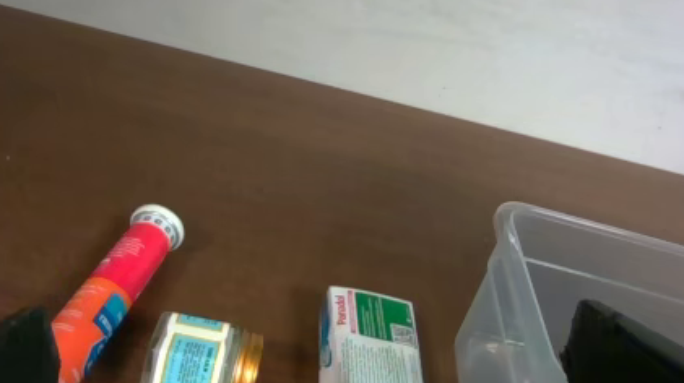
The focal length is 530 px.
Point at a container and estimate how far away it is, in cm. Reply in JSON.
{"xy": [205, 352], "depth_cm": 23.9}
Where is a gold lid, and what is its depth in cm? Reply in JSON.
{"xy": [252, 341], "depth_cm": 25.3}
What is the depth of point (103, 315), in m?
0.253
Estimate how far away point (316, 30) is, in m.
0.597
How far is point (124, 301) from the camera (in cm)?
26.9
